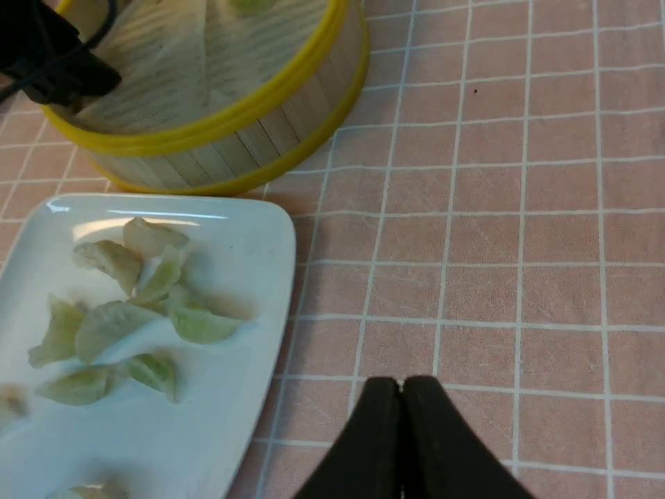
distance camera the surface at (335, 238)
I'd estimate 42.8 cm.
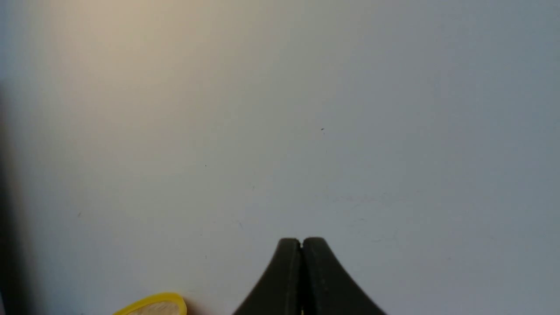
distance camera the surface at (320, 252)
I'd estimate 10.5 cm.
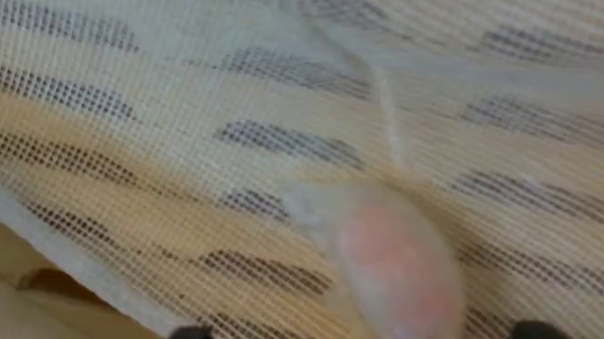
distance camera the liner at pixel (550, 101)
I'd estimate 13.1 cm.
